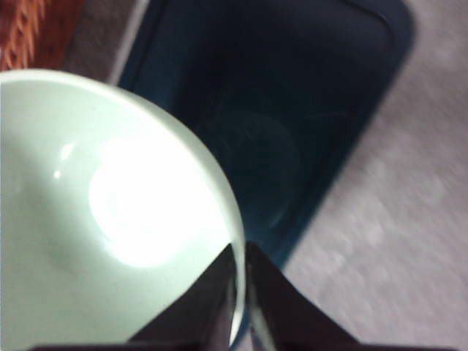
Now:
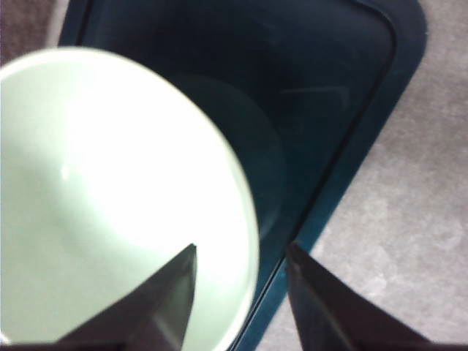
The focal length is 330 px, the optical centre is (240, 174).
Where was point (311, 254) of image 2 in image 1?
[322, 207]
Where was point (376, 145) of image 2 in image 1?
[377, 118]
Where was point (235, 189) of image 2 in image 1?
moved
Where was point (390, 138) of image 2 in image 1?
[387, 113]
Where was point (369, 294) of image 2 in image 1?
[369, 241]
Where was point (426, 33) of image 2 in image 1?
[416, 32]
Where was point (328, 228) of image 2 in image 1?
[337, 186]
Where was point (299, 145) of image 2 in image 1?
[316, 117]
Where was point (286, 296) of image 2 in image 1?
[300, 243]
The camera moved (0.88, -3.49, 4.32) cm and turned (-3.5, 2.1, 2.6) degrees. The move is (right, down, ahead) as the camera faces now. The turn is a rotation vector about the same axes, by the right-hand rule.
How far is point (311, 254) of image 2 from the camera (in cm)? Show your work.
In image 1: (322, 207)
Lens distortion: small
Corrected for the turn = (322, 207) rotated by (3.5, -2.1, -2.6) degrees = (310, 183)
Parallax in y = 183 − 254 = -71 px
Pixels from centre = 183 − 174 = 9 px
Depth = (focal length × move down − pixels from centre × move ahead) / parallax = (330 × (-3.49) − 9 × 4.32) / (-71) = (-1151.7 − 38.88) / (-71) = -1190.58 / (-71) = 16.8 cm
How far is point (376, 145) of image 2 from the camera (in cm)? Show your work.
In image 1: (377, 118)
Lens distortion: small
Corrected for the turn = (377, 118) rotated by (3.5, -2.1, -2.6) degrees = (362, 92)
Parallax in y = 92 − 145 = -53 px
Pixels from centre = 92 − 174 = -82 px
Depth = (focal length × move down − pixels from centre × move ahead) / parallax = (330 × (-3.49) − (-82) × 4.32) / (-53) = (-1151.7 − (-354.24)) / (-53) = -797.46 / (-53) = 15.0 cm
